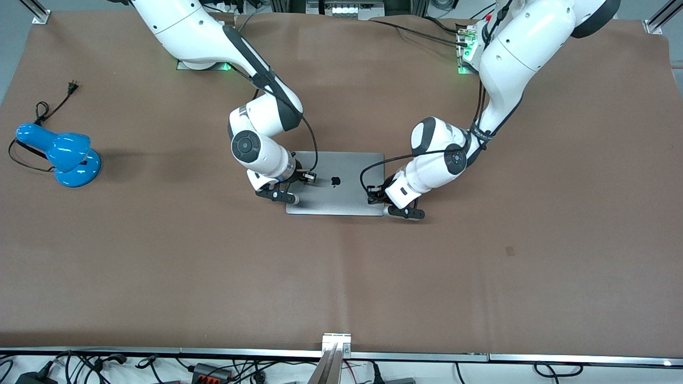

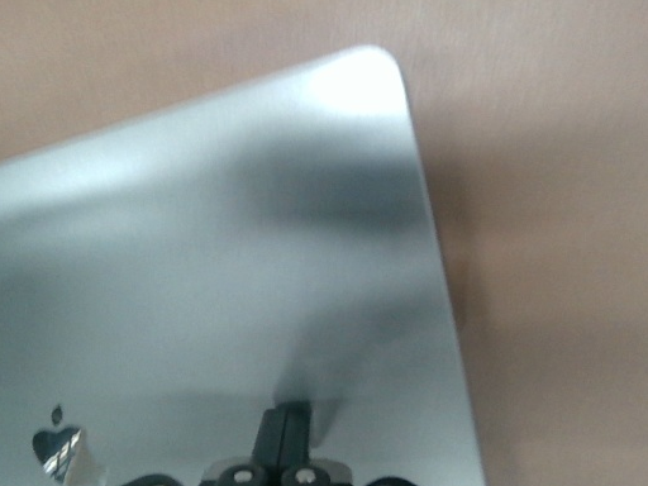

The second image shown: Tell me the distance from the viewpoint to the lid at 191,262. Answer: About 15 cm.
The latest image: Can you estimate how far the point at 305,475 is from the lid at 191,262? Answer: About 7 cm.
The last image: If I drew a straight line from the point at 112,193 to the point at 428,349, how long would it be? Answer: About 11 cm.
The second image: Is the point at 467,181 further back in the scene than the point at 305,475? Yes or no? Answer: Yes.
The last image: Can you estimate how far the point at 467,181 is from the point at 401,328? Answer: About 5 cm.
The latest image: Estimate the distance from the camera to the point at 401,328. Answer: About 14 cm.
